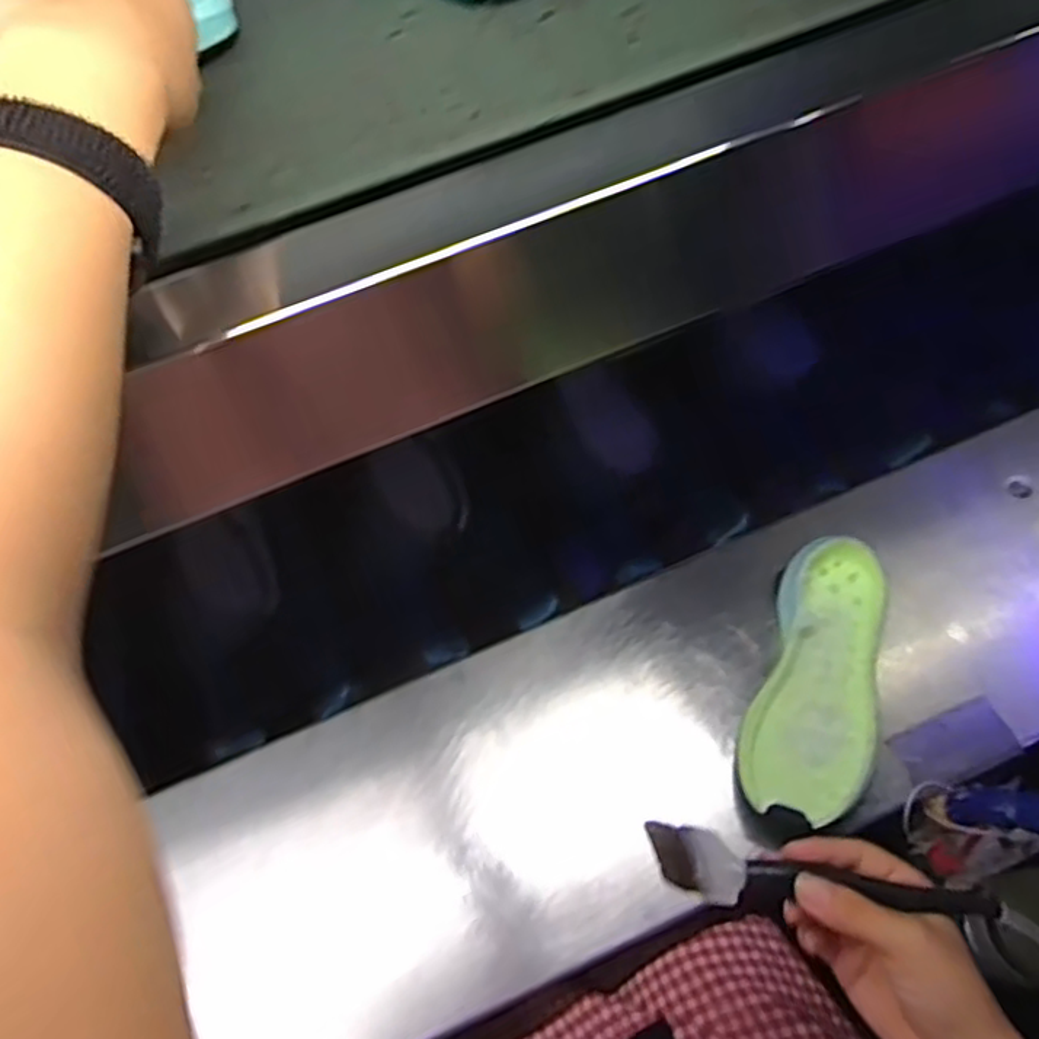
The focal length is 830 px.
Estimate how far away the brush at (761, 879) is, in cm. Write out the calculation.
Opposite edges: (645, 834), (999, 915)
True size across the view ≈ 18.2 cm
Size in the image = √((999 - 645)² + (915 - 834)²) = 363 px
Depth = focal length × true size / size in the image = 830 × 18.2 / 363 = 41.6 cm
